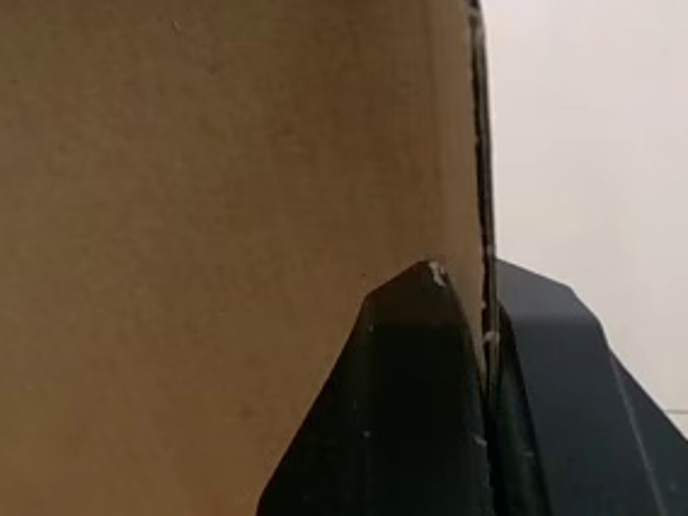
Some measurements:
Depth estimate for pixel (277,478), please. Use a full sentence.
Judging by eye, pixel (277,478) is 6.8 cm from the camera.
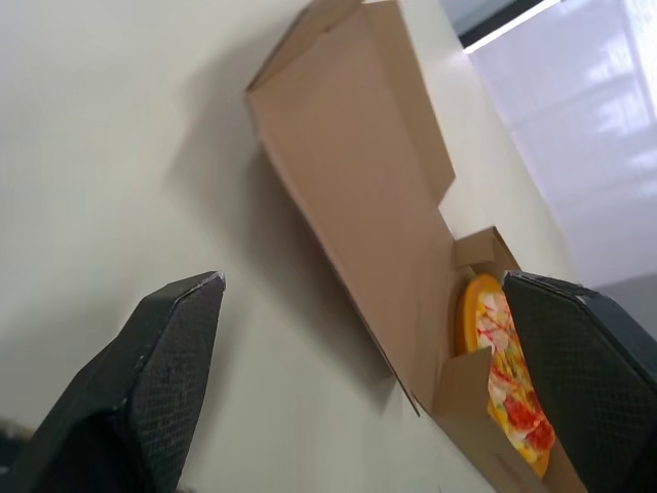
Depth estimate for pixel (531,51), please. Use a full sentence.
Judging by eye, pixel (531,51) is 89.6 cm from the camera.
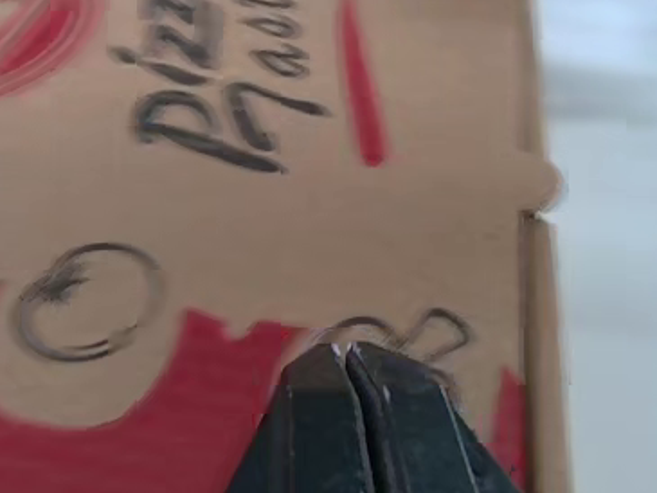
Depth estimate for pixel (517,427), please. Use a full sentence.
Judging by eye, pixel (517,427) is 10.0 cm from the camera.
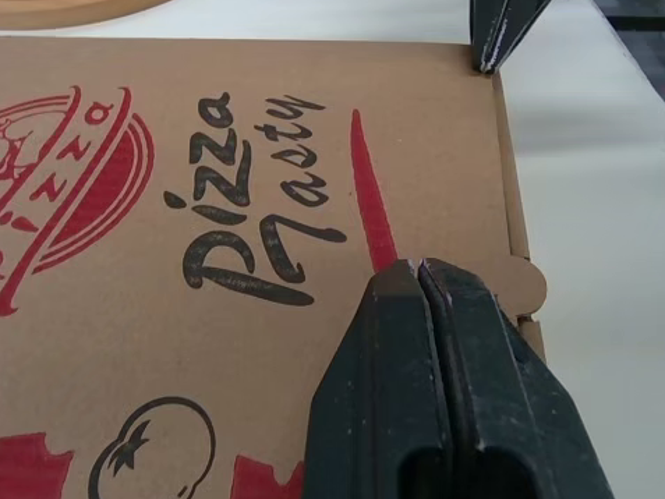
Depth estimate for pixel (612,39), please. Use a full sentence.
Judging by eye, pixel (612,39) is 25.4 cm from the camera.
